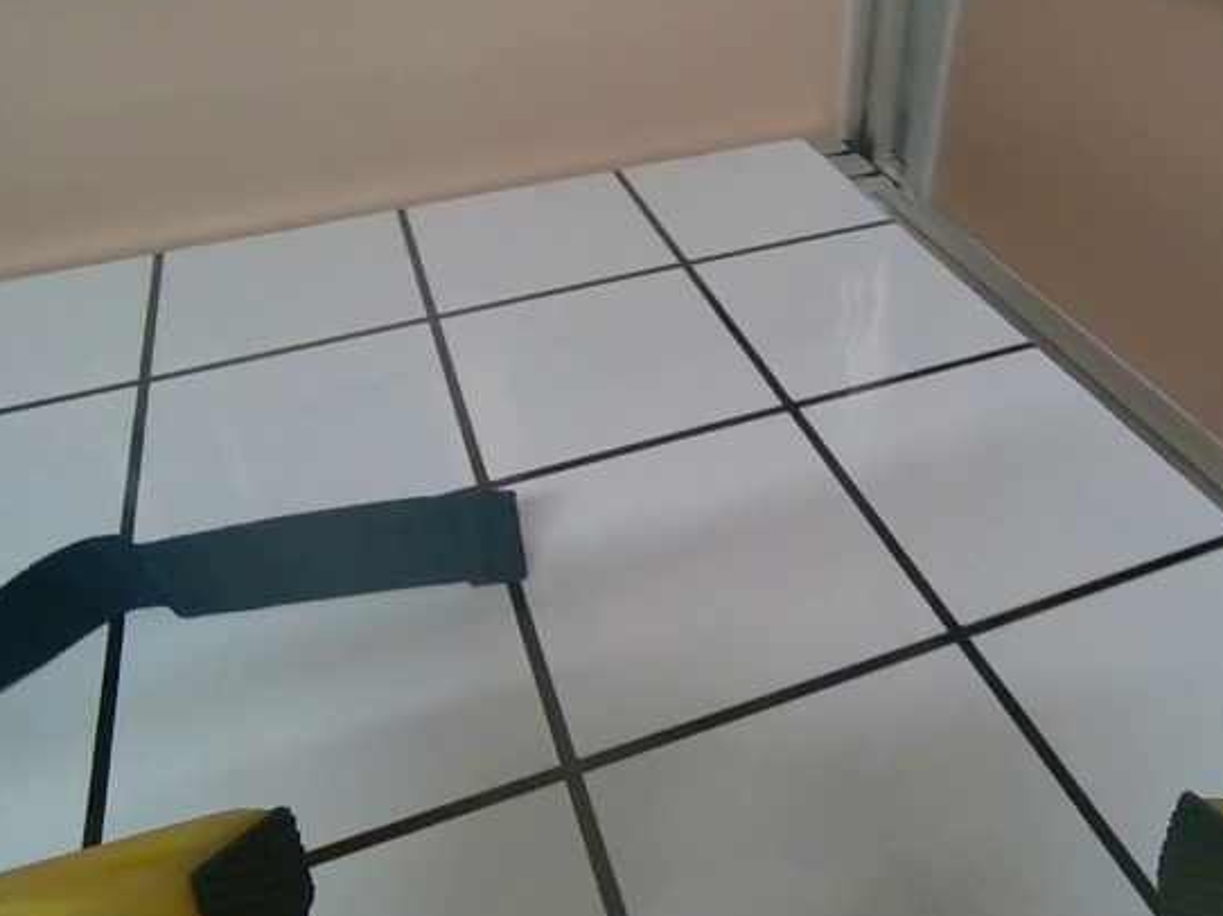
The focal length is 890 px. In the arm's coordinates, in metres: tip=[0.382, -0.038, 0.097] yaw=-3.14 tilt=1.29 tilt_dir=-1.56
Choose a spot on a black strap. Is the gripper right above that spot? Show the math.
Black strap: at (456, 538)
Where the gripper would land: below the picture
Gap right in the picture ≈ -0.073 m
Gap up in the picture ≈ 0.127 m
Picture right, in the arm's axes = (cos(yaw), sin(yaw)) = (cos(-3.14), sin(-3.14)) = (-1.000, -0.002)
Picture up, in the arm's axes = (-sin(yaw), cos(yaw)) = (0.002, -1.000)
Move = gap right × picture right + gap up × picture up = -0.073 × (-1.000, -0.002) + 0.127 × (0.002, -1.000) = (0.073, -0.127) m
New position = tip + move = (0.382, -0.038) + (0.073, -0.127) = (0.455, -0.165) m
Length of the move = √(0.073² + (-0.127)²) = 0.146 m
Lined up (within 0.02 m)? 0.146 ≥ 0.02, so no
